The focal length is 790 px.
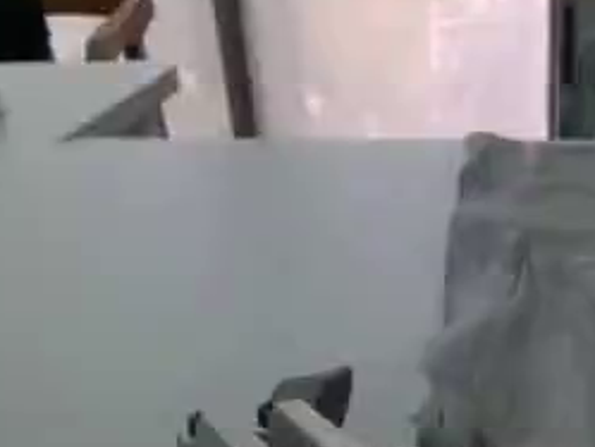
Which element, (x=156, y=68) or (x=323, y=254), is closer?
(x=323, y=254)

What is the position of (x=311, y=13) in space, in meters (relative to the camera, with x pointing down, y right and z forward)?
(-0.458, 0.036, 1.734)

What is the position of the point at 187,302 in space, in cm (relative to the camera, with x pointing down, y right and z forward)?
(3.4, -4.6, 36.5)

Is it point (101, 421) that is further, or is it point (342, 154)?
point (342, 154)

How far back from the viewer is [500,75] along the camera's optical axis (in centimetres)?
163.3

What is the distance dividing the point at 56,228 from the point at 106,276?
7.2 cm

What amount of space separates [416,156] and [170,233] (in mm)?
153

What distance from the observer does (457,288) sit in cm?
34.1

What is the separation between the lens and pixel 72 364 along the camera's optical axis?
33.4 cm

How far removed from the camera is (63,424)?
11.83 inches

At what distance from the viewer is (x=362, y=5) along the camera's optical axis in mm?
1686

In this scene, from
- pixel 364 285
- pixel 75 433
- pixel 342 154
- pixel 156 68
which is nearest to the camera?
pixel 75 433

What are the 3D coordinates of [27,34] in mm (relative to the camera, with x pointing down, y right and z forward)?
(-373, -516, 1674)

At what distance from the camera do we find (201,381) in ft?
1.018

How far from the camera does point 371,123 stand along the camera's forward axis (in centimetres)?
179.5

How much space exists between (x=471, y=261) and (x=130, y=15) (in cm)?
116.7

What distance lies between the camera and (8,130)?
62.6cm

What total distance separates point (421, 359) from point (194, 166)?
0.257 meters

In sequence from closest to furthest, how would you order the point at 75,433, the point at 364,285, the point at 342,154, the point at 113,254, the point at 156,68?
1. the point at 75,433
2. the point at 364,285
3. the point at 113,254
4. the point at 342,154
5. the point at 156,68

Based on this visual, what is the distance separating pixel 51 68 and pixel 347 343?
55.8 centimetres

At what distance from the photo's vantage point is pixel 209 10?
1.829m

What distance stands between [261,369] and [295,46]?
5.045 feet

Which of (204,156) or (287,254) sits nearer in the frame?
(287,254)
